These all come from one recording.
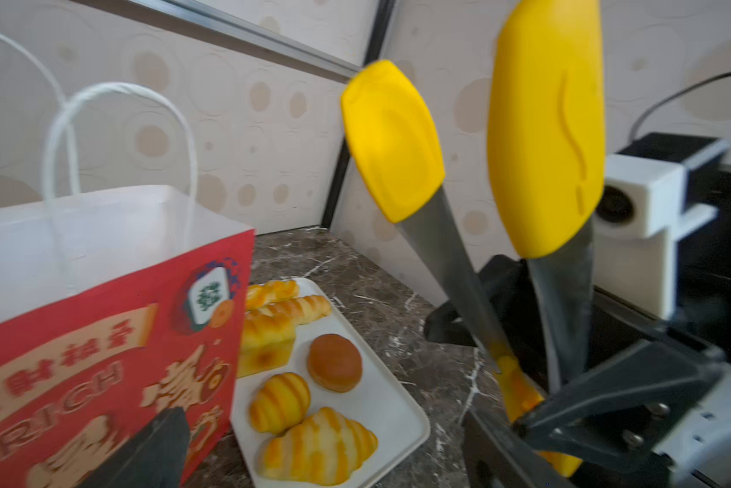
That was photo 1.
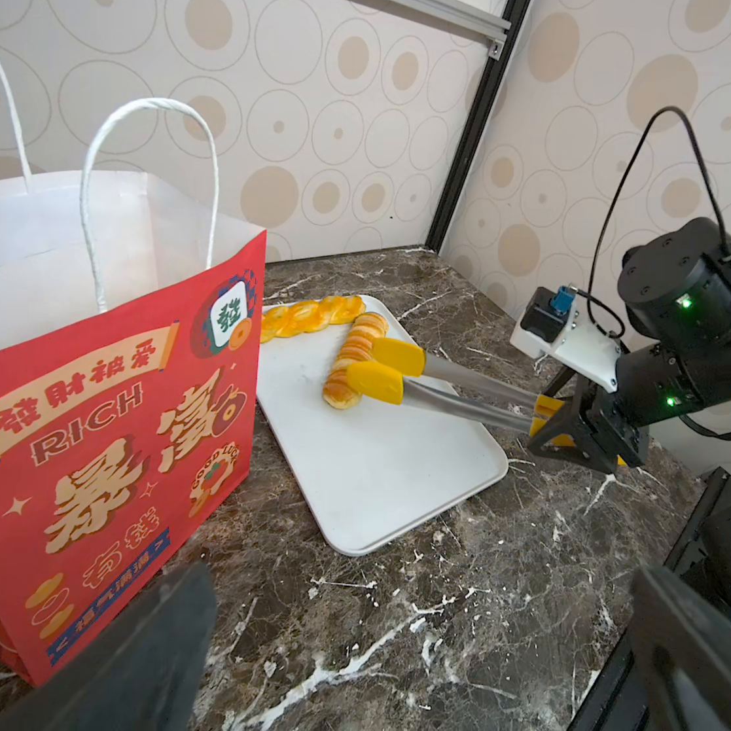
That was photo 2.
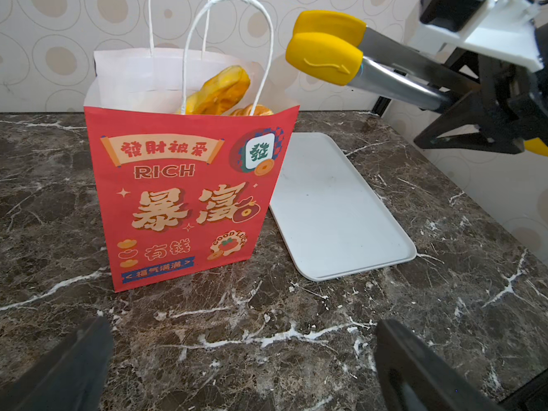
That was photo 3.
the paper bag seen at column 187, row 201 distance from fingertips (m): 0.247
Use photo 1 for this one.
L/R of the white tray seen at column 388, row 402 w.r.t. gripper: right
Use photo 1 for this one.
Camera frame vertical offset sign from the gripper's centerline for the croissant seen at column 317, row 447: down
